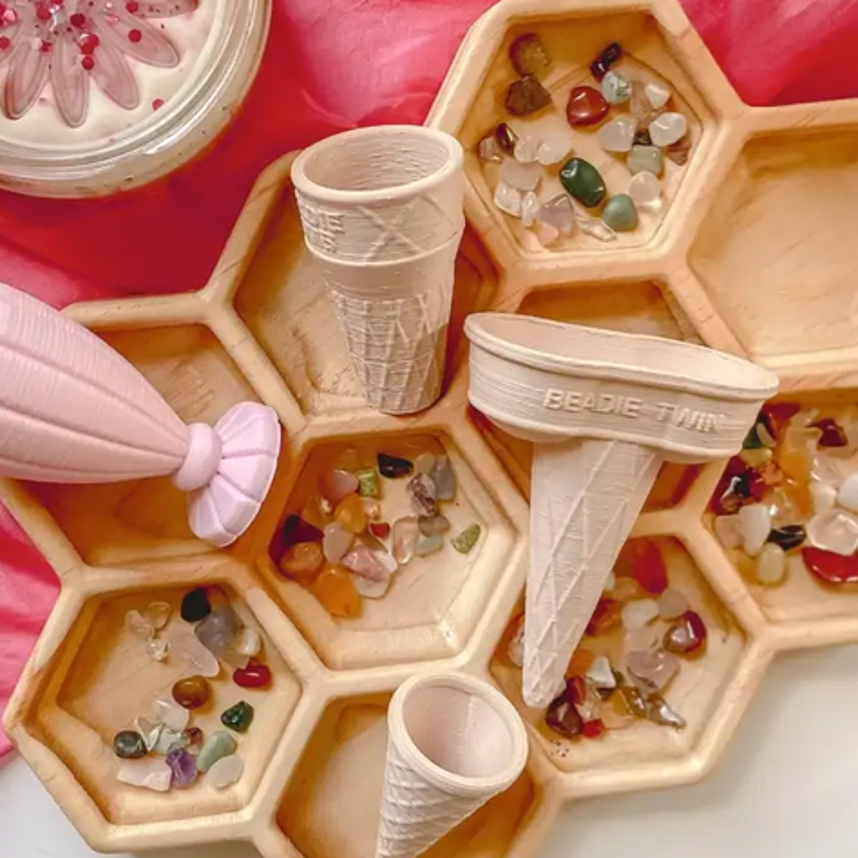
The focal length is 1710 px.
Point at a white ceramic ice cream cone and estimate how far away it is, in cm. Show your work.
Position in the image: (598, 449)
Endpoints: (524, 699), (632, 335)
Size in pixels = sqrt((632 - 524)^2 + (699 - 335)^2) = 380 px
Real size: about 9.7 cm
Depth = focal length * real size / size in pixels = 1710 * 9.7 / 380 = 43.6 cm
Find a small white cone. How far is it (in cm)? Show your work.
Position in the image: (386, 252)
Endpoints: (373, 129), (404, 415)
Size in pixels = sqrt((404 - 373)^2 + (415 - 129)^2) = 288 px
Real size: about 7.2 cm
Depth = focal length * real size / size in pixels = 1710 * 7.2 / 288 = 42.8 cm
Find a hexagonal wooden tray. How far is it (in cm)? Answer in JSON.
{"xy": [695, 266], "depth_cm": 48.7}
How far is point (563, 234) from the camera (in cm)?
47.8
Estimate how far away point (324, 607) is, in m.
0.481
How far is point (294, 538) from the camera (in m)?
0.480
